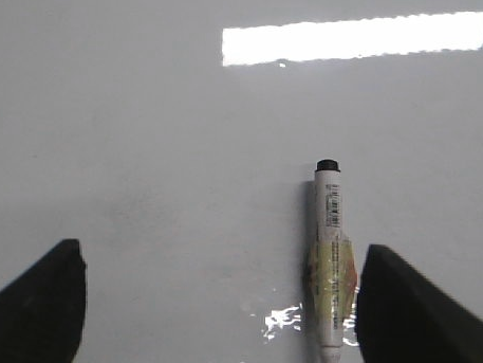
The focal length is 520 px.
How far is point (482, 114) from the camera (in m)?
0.361
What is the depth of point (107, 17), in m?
0.360
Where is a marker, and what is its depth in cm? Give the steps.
Position in the image: (332, 259)
Edges: (324, 160), (340, 358)
Size in the image = sqrt((340 - 324)^2 + (358 - 160)^2) = 199 px
Physical size ≈ 11.2 cm
Depth = focal length * physical size / size in the image = 520 * 11.2 / 199 = 29.3 cm
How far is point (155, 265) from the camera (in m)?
0.322
